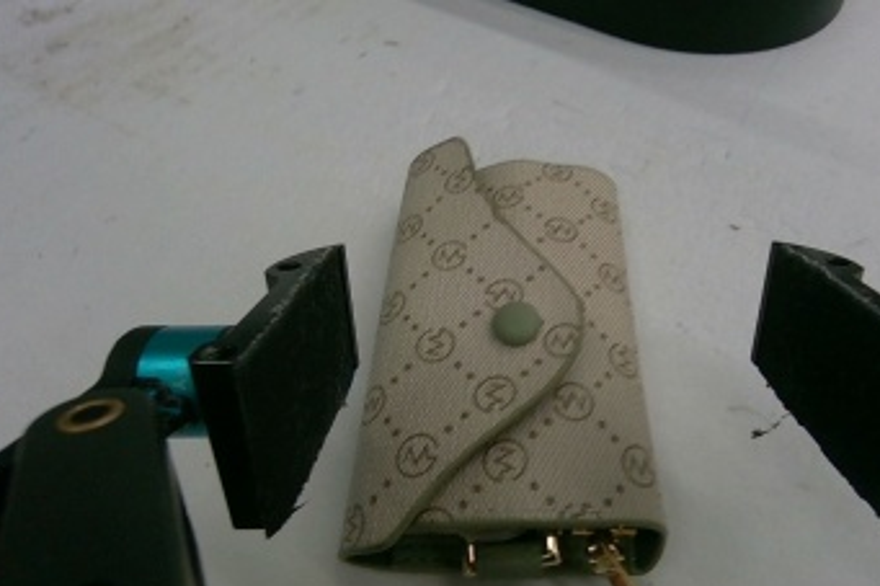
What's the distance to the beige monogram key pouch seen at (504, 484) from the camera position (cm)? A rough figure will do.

That's 10 cm.

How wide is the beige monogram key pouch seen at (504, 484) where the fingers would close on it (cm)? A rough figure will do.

6 cm

